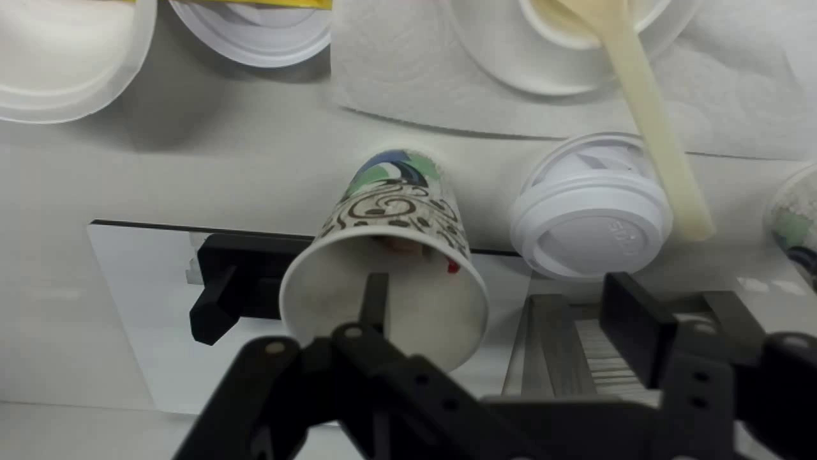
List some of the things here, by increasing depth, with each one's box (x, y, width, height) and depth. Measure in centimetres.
1. beige plastic spoon: [537, 0, 179, 241]; 18.3 cm
2. white saucer: [443, 0, 260, 96]; 22.4 cm
3. white plastic bowl: [0, 0, 157, 123]; 23.8 cm
4. white paper towel: [332, 0, 485, 159]; 23.9 cm
5. white saucer: [170, 1, 161, 67]; 24.0 cm
6. white plastic cup lid: [511, 134, 161, 146]; 24.8 cm
7. black plastic part: [190, 234, 120, 111]; 31.2 cm
8. white rectangular board: [87, 224, 444, 190]; 33.9 cm

